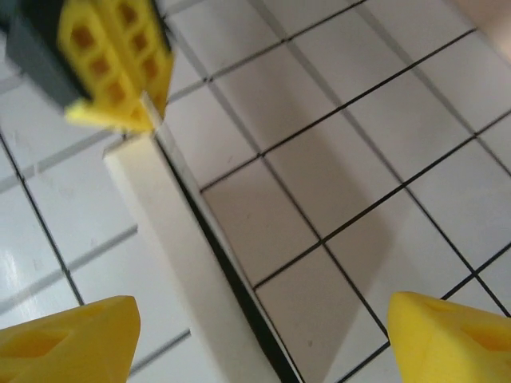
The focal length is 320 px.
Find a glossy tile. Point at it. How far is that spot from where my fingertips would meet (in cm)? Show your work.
Where the fingertips would meet: at (262, 311), depth ≈ 9.3 cm
Glossy tile: at (329, 333), depth ≈ 26.3 cm
Ahead = object depth - fingertip depth = 26.3 - 9.3 = 17.0 cm
Right of the fingertips ≈ 6.0 cm
Down from the fingertips ≈ 8.2 cm
Straight-line distance = sqrt(ahead^2 + right^2 + down^2) = sqrt(17.0^2 + 6.0^2 + 8.2^2) = 19.8 cm
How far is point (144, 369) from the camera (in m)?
0.25
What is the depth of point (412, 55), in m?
0.35
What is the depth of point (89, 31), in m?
0.12
